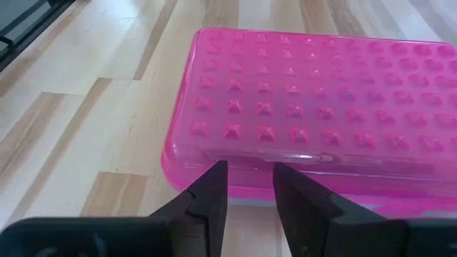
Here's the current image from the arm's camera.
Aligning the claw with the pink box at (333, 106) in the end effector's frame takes 2.0in right and 0.9in up.
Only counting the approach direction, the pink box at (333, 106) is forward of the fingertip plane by 1.4in.
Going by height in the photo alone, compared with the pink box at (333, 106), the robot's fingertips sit lower.
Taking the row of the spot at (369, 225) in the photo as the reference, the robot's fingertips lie above it.
